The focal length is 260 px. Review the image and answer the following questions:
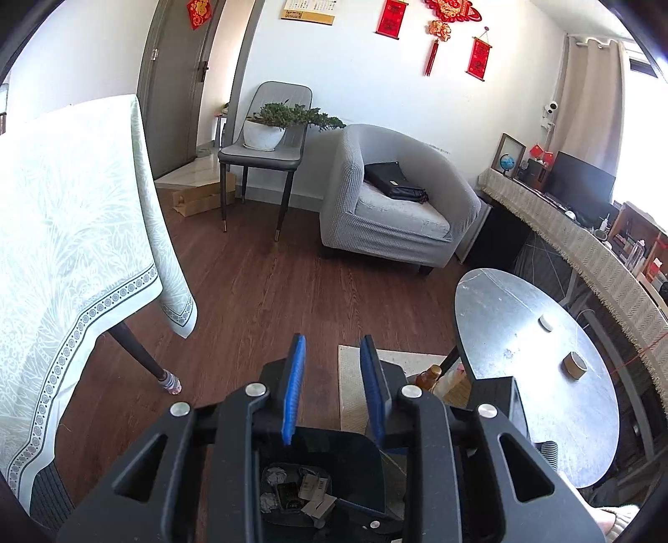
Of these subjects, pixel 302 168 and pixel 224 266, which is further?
pixel 302 168

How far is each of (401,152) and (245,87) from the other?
1048mm

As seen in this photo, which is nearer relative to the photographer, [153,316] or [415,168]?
[153,316]

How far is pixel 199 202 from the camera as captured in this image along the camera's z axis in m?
1.35

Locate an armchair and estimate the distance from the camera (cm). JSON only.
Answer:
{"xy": [397, 217], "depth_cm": 107.6}

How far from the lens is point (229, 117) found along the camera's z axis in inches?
51.63

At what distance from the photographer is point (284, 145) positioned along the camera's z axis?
132.1cm

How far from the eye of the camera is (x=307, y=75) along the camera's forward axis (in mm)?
1173

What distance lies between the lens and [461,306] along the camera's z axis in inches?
13.32

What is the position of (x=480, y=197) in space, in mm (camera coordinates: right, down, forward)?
(1043, -553, 1520)

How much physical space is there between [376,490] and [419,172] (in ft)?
4.81

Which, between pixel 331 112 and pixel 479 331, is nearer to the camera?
pixel 479 331

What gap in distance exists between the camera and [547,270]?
1295 mm

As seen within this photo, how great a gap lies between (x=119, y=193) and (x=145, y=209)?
0.213ft

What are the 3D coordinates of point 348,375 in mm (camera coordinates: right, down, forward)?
(54, 321, 795)

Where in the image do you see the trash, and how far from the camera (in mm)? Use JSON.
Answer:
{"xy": [304, 493], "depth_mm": 442}

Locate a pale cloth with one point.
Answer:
(63,259)

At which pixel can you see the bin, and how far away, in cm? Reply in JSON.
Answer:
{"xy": [359, 464], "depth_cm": 40.7}

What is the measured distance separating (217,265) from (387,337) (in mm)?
789

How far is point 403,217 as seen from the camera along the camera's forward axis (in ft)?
3.54

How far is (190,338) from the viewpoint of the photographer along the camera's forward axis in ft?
2.45

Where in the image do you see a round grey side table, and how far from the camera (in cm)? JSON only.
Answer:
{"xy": [522, 359], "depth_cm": 27.5}
